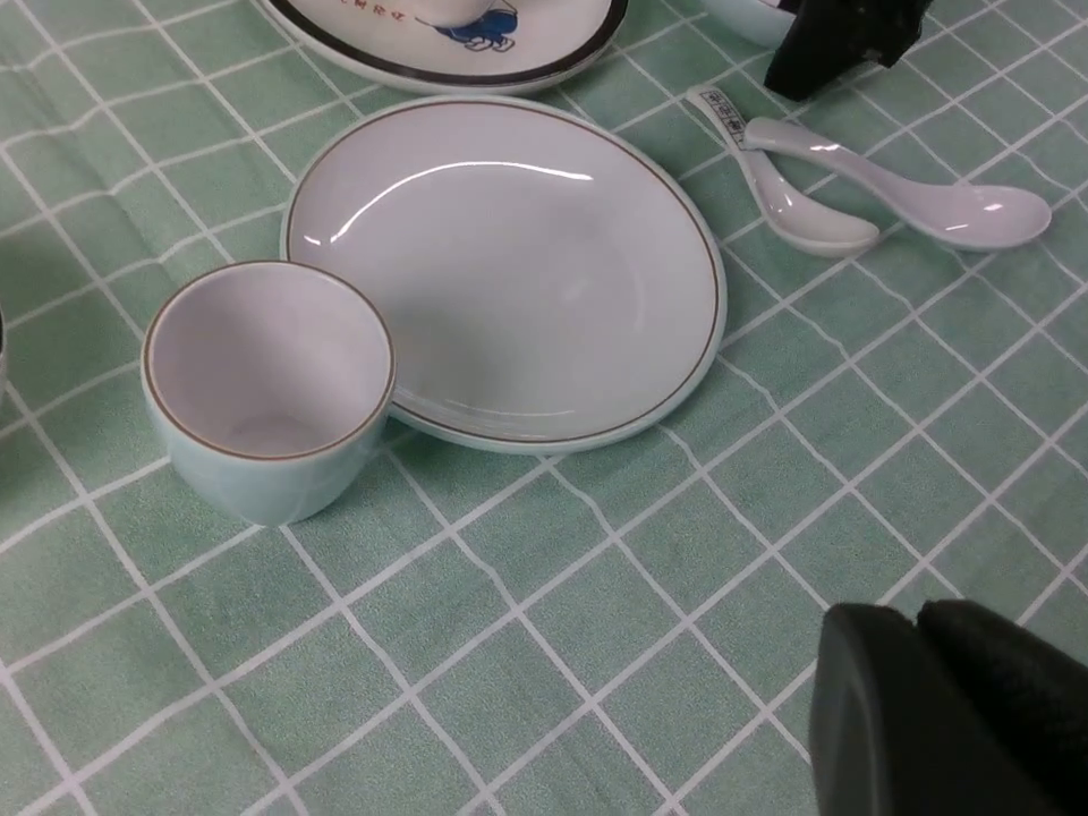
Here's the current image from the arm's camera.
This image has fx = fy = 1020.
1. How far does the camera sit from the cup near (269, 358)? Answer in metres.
From the viewpoint of this photo, the cup near (269, 358) is 0.353 metres away.
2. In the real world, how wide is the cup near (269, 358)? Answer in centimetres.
The breadth of the cup near (269, 358) is about 7.1 centimetres.
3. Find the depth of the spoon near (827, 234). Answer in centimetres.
The distance from the camera to the spoon near (827, 234) is 45.2 centimetres.
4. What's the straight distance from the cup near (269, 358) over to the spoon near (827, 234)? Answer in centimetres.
As the crow flies, the cup near (269, 358) to the spoon near (827, 234) is 25.2 centimetres.
